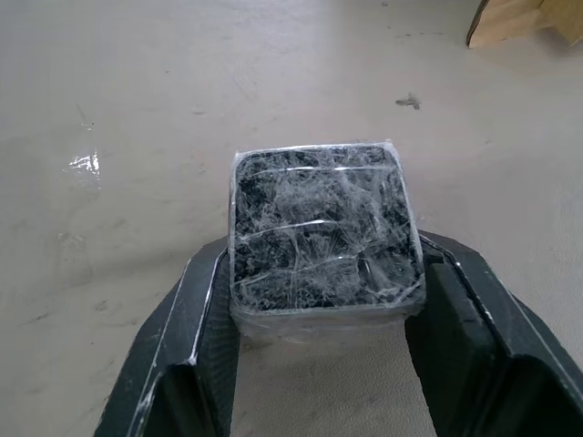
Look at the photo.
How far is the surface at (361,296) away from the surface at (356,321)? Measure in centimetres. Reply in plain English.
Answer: The distance from the surface at (361,296) to the surface at (356,321) is 0.6 cm.
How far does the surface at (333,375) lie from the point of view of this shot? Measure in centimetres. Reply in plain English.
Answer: Along the camera's viewing axis, the surface at (333,375) is 8.4 cm out.
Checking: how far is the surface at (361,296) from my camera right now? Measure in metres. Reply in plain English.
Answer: The distance from the camera to the surface at (361,296) is 0.072 m.
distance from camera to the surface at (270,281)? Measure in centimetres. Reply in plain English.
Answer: Along the camera's viewing axis, the surface at (270,281) is 7.6 cm out.
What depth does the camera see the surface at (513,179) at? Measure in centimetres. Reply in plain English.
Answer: The surface at (513,179) lies at roughly 11.4 cm from the camera.
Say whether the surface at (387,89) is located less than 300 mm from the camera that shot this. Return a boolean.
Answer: True
